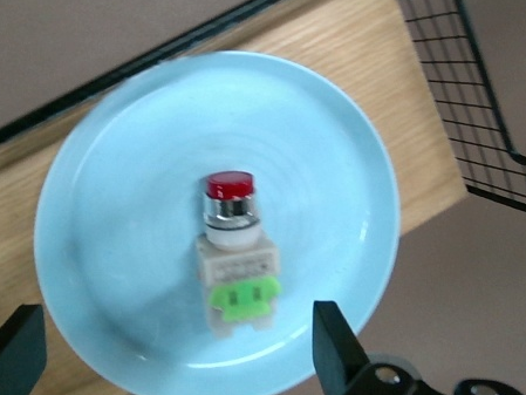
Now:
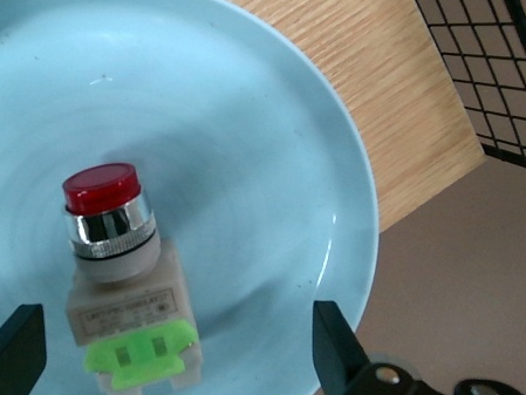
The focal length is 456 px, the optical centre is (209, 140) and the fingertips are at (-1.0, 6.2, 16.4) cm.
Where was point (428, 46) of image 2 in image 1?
[434, 114]
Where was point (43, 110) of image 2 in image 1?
[190, 132]
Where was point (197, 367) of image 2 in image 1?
[274, 315]
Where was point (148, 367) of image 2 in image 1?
[247, 308]
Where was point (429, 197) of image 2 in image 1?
[429, 217]
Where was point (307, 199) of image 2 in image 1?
[350, 211]
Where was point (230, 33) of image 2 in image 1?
[314, 94]
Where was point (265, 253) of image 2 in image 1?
[318, 245]
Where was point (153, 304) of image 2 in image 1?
[259, 263]
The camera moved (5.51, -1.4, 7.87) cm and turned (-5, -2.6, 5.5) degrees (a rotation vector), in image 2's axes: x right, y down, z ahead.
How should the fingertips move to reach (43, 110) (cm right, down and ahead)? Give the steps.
Match in image 1: (190, 132)
Lens distortion: small
Without the rotation = (190, 132) rotated by (5, 2.6, -5.5) degrees = (208, 93)
Disparity in x = 208 - 43 = 165 px
Pixels from centre = 208 - 209 = -1 px
Depth = (focal length · move right - pixels from centre · move ahead) / disparity = (456 · 5.51 - (-1) · 7.87) / 165 = (2512.56 - (-7.87)) / 165 = 2520.43 / 165 = 15.3 cm
Right of the camera = (x - centre x) · depth / focal length = (43 - 209) · 15.3 / 456 = -5.6 cm
Down from the camera = (y - centre y) · depth / focal length = (110 - 140) · 15.3 / 456 = -1.0 cm
From the fingertips = (right, down, depth) - fingertips = (-5.6, -1.0, 15.3) - (-1.0, 6.2, 16.4) = (-4.6, -7.2, -1.1) cm
Between the fingers? no
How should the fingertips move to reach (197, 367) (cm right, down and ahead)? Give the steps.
Match in image 1: (274, 315)
Lens distortion: small
Without the rotation = (274, 315) rotated by (5, 2.6, -5.5) degrees = (307, 264)
Disparity in x = 307 - 197 = 110 px
Pixels from centre = 307 - 209 = 98 px
Depth = (focal length · move right - pixels from centre · move ahead) / disparity = (456 · 5.51 - 98 · 7.87) / 110 = (2512.56 - 771.26) / 110 = 1741.3 / 110 = 15.8 cm
Right of the camera = (x - centre x) · depth / focal length = (197 - 209) · 15.8 / 456 = -0.4 cm
Down from the camera = (y - centre y) · depth / focal length = (367 - 140) · 15.8 / 456 = 7.9 cm
From the fingertips = (right, down, depth) - fingertips = (-0.4, 7.9, 15.8) - (-1.0, 6.2, 16.4) = (0.6, 1.7, -0.6) cm
Between the fingers? maybe
